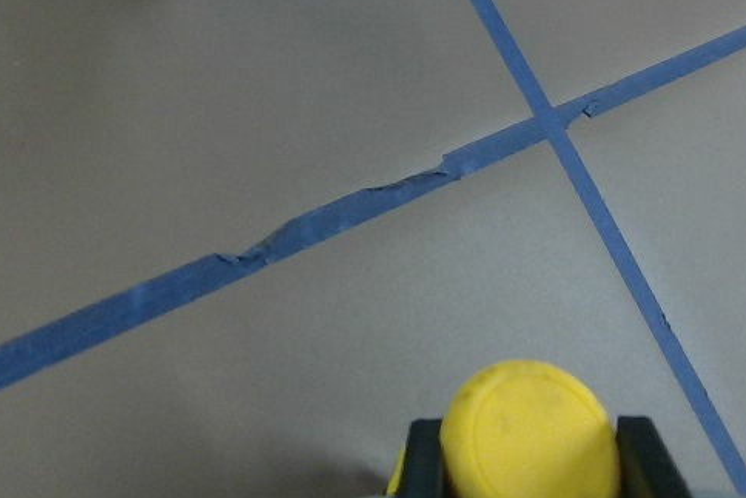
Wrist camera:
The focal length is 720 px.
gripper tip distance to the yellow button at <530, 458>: 1.9 cm
